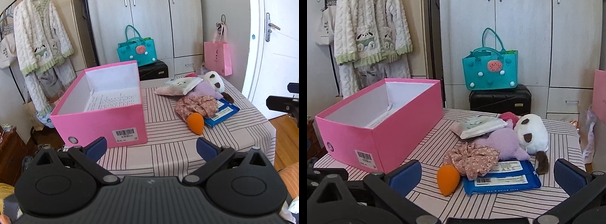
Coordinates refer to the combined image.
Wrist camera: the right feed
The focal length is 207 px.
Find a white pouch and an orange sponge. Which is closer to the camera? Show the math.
White pouch: pixel (480, 126), depth: about 41.3 cm
Orange sponge: pixel (448, 179), depth: about 31.9 cm
Comparison: 31.9 < 41.3
Closer to the camera: orange sponge
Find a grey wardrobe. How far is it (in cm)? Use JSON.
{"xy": [517, 6], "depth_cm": 110.5}
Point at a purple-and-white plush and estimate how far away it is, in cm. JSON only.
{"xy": [503, 143], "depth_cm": 39.6}
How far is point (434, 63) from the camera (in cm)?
108.5
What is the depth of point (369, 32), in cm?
97.4
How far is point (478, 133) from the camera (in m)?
0.407
